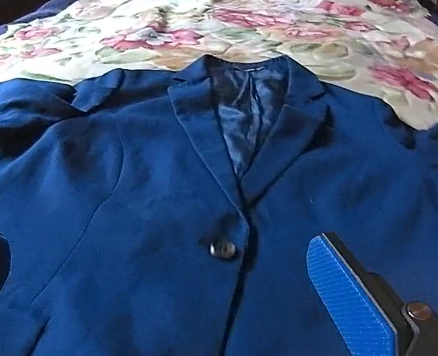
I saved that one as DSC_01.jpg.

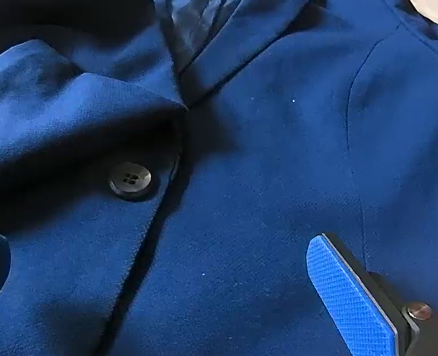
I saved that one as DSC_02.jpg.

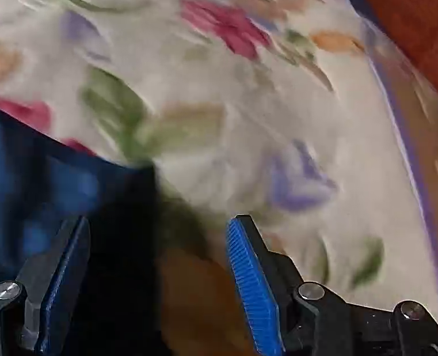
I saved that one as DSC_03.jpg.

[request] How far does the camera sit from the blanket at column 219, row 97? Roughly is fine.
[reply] approx. 39 cm
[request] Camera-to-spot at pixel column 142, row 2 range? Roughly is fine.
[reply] approx. 45 cm
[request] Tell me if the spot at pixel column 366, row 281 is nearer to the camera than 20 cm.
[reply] no
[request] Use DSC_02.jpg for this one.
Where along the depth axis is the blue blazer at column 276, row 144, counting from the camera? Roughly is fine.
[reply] approx. 18 cm
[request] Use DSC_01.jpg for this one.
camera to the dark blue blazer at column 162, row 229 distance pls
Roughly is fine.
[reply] approx. 27 cm
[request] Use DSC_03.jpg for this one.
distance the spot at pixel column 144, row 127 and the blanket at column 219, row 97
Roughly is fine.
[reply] approx. 10 cm
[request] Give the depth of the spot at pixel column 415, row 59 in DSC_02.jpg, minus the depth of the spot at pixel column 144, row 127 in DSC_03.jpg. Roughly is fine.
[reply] -10 cm
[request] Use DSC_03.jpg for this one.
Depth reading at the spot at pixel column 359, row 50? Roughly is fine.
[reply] approx. 52 cm
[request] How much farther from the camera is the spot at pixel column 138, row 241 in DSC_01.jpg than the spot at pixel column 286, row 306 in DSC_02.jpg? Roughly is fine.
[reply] 13 cm
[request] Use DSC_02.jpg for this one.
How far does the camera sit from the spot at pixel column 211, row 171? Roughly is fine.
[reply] approx. 17 cm
